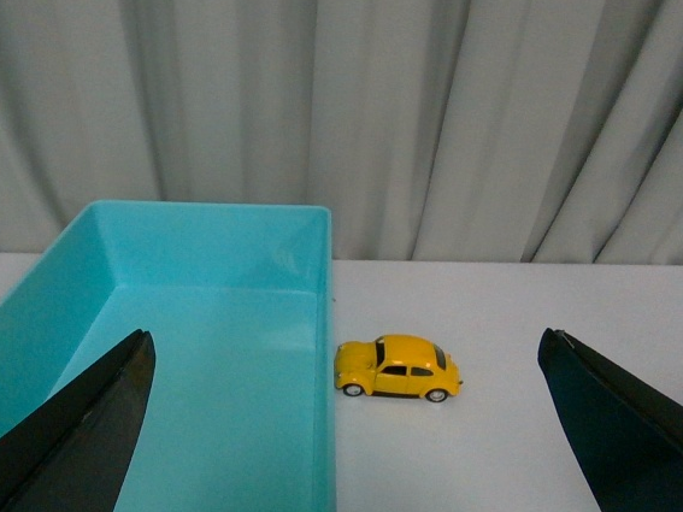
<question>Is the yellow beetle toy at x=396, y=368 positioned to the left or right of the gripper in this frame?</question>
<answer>right</answer>
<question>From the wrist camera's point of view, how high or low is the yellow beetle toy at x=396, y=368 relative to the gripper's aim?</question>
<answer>down: 0.217 metres</answer>
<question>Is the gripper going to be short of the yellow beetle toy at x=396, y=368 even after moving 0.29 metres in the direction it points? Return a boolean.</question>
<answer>false</answer>
